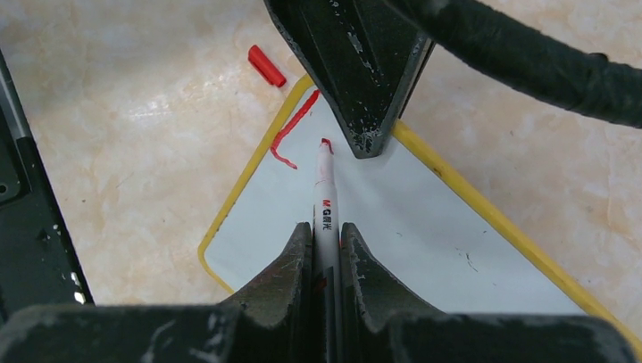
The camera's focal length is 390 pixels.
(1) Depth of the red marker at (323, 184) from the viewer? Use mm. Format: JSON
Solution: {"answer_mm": 157}
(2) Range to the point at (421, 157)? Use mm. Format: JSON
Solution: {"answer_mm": 163}
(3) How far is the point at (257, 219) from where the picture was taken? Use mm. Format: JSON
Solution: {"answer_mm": 240}
